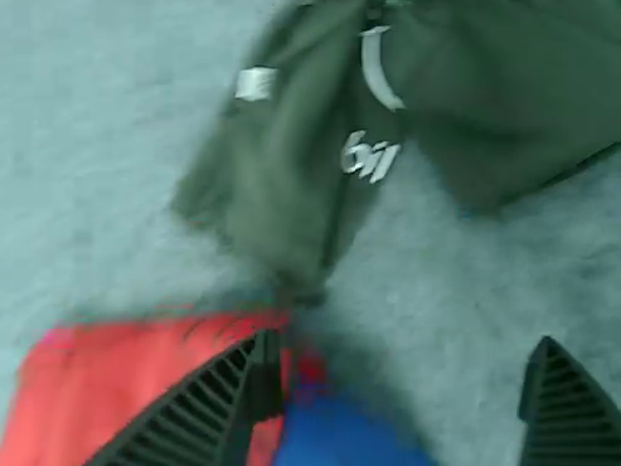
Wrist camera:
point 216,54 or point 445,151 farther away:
point 216,54
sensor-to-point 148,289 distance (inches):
12.2
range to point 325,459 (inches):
8.5
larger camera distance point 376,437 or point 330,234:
point 330,234
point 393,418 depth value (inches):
10.5
